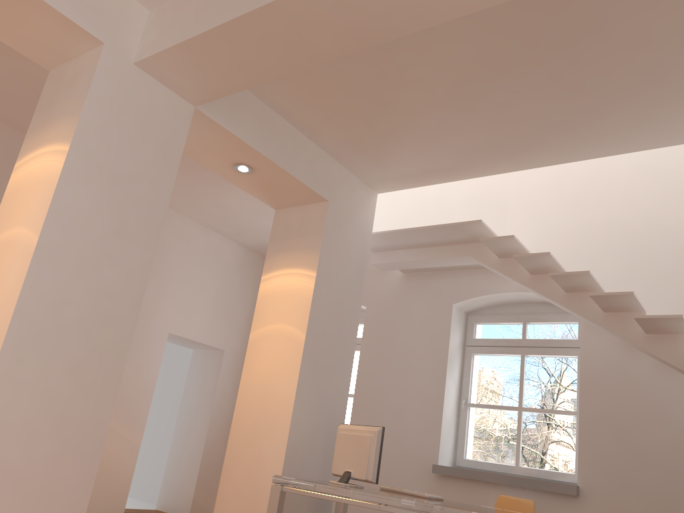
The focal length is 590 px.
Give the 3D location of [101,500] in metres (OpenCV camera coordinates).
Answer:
(-2.46, 2.50, 6.05)

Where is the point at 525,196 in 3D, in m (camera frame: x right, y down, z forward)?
(1.92, -0.63, 6.21)

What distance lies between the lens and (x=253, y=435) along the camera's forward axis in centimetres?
471

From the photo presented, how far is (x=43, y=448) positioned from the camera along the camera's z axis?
3026mm

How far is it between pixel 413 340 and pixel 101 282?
3.79 m

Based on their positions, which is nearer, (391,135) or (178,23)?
(178,23)

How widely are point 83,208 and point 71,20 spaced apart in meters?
1.06

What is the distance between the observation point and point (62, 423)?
3.11 meters

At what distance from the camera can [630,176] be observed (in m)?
5.64

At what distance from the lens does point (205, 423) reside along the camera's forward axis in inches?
287

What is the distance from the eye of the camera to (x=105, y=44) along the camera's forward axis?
348 cm

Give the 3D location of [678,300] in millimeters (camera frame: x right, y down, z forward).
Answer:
(2852, 377, 5024)

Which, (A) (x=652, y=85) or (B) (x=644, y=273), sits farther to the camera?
(B) (x=644, y=273)

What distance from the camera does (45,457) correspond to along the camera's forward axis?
303cm

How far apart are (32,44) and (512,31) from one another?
288cm

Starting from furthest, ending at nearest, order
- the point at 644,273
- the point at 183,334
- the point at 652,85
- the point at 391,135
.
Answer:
the point at 183,334
the point at 644,273
the point at 391,135
the point at 652,85

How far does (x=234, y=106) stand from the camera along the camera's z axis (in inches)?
169

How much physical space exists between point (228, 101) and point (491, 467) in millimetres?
4178

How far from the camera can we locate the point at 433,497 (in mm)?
4112

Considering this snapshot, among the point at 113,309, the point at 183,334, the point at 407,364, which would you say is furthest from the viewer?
the point at 183,334

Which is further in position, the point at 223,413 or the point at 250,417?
the point at 223,413

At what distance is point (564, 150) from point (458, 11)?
6.94 ft

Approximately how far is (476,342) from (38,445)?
445 centimetres
